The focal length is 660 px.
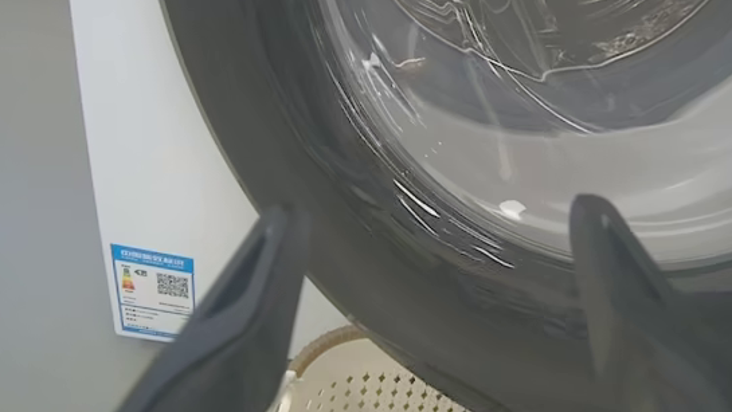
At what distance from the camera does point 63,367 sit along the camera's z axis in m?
0.618

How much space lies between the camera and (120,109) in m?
0.468

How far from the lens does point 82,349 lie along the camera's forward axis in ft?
2.076

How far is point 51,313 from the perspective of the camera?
65.4cm

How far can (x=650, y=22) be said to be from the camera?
41.8 cm

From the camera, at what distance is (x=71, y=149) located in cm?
81.2

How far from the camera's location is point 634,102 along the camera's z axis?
1.436ft

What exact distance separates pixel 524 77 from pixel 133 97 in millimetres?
263

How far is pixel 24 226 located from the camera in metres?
0.724

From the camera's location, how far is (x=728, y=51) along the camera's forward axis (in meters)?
0.400

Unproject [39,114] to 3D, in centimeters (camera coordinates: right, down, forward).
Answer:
(-39.7, -11.3, 85.9)

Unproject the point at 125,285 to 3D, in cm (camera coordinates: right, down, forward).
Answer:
(-19.3, 6.2, 58.5)

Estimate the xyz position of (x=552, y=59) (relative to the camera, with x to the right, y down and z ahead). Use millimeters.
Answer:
(128, -99, 445)
